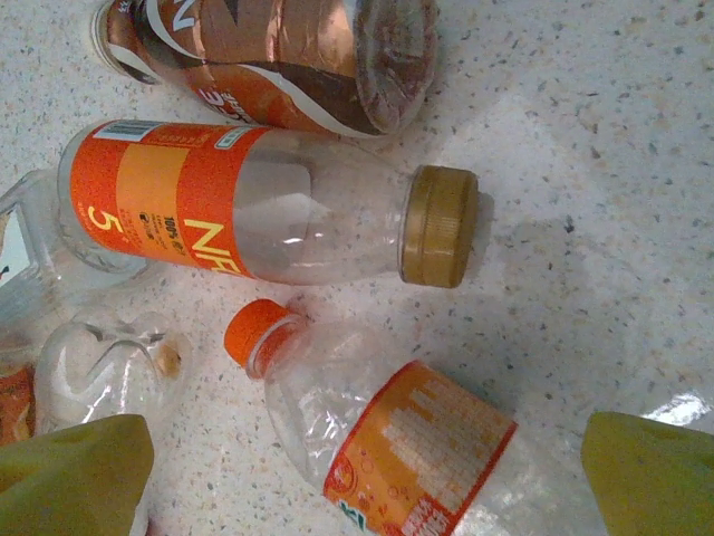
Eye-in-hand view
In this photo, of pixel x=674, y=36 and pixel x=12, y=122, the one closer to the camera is pixel x=674, y=36.
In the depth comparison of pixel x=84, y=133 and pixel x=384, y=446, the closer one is pixel x=384, y=446.
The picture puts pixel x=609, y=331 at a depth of 15.5 cm.
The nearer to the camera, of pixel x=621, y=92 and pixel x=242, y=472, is pixel x=621, y=92.
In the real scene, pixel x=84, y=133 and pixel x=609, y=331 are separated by 21.2 cm, point to point.
